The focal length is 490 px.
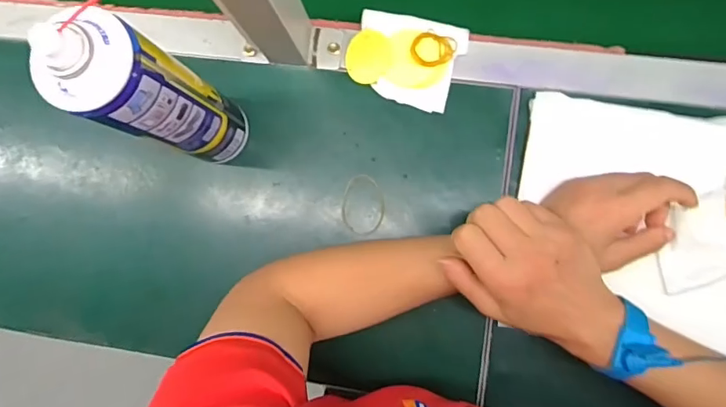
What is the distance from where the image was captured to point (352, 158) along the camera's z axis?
0.471 meters

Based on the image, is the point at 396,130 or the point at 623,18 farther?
the point at 623,18

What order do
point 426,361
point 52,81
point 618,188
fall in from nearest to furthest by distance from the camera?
point 52,81 → point 618,188 → point 426,361

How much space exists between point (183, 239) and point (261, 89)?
0.551 feet

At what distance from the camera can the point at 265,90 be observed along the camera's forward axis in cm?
48.8

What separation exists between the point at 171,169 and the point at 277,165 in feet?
0.358

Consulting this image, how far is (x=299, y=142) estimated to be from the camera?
481mm

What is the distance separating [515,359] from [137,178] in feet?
1.387

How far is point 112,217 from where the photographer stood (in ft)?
1.612

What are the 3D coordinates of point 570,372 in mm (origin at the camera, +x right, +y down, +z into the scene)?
(199, 162, 467)

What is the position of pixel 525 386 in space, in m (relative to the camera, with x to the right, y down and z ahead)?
(0.160, 0.180, 0.478)

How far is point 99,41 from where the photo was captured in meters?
0.281

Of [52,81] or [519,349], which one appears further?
[519,349]

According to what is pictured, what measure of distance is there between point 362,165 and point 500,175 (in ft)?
0.426

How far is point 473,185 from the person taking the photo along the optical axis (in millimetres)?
454

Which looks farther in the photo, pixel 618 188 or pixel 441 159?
pixel 441 159

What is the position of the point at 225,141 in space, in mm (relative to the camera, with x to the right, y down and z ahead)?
(-127, -57, 448)

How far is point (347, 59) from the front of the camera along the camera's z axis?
474mm

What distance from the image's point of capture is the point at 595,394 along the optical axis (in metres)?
0.455

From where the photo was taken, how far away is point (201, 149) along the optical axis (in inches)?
16.71

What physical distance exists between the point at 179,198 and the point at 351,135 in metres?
0.185

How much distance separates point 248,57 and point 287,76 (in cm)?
4.2

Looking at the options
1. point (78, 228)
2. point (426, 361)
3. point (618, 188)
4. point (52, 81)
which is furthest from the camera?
point (78, 228)
